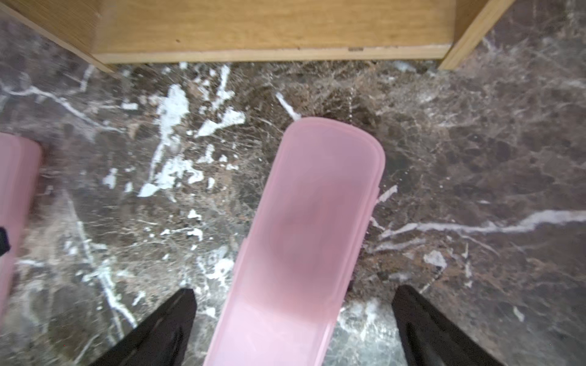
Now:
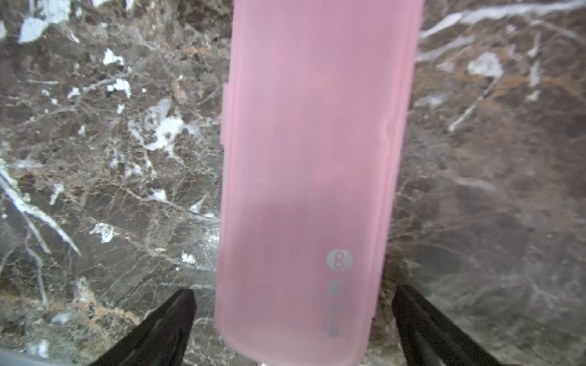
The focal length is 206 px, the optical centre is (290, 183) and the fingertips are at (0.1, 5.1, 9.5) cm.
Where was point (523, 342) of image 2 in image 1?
out of view
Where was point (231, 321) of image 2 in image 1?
out of view
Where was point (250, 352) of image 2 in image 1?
out of view
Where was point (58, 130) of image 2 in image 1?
[150, 254]
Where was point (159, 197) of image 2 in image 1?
[209, 313]
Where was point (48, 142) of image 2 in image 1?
[141, 261]
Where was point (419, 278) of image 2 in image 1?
out of view
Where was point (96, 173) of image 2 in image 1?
[169, 288]
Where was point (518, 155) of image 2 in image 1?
[463, 325]
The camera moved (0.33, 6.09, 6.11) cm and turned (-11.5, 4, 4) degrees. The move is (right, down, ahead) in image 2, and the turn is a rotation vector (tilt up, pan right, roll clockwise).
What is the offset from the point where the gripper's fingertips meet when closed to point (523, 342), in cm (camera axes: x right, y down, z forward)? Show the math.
Same point in image 1: out of view, so can't triangulate
Depth ≈ 10.0 cm
Right of the camera ≈ 11.4 cm
Down from the camera ≈ 7.2 cm
Offset = (right, down, depth) - fingertips = (11.4, 7.2, 10.0) - (0.1, 5.1, 9.5) = (11.3, 2.1, 0.5) cm
Between the fingers? no
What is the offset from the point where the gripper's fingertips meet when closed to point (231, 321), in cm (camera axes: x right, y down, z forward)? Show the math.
Same point in image 1: out of view, so can't triangulate
Depth ≈ 11.4 cm
Right of the camera ≈ -3.3 cm
Down from the camera ≈ 7.2 cm
Offset = (right, down, depth) - fingertips = (-3.3, 7.2, 11.4) - (0.1, 5.1, 9.5) = (-3.4, 2.1, 1.9) cm
Between the fingers? no
